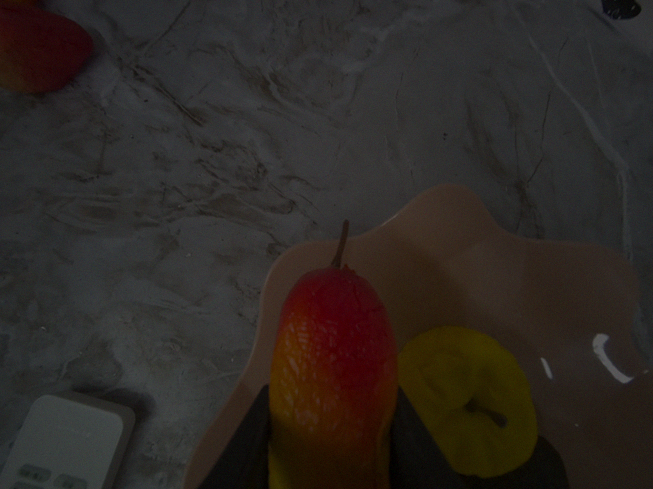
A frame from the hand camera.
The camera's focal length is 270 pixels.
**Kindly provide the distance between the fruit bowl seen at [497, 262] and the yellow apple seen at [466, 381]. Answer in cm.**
7.4 cm

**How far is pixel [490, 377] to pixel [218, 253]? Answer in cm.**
18.0 cm

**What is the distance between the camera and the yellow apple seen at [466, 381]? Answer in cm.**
12.7 cm

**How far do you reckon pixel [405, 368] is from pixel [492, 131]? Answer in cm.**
20.5 cm

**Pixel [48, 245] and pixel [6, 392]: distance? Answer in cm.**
8.9 cm

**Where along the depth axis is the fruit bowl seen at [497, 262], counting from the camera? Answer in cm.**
16.6 cm

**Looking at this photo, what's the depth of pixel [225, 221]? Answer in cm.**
20.7 cm

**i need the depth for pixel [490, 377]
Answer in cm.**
12.7 cm

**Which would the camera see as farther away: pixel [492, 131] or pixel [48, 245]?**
pixel [492, 131]

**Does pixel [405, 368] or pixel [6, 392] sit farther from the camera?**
pixel [6, 392]

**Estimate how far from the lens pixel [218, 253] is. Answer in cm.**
20.2 cm

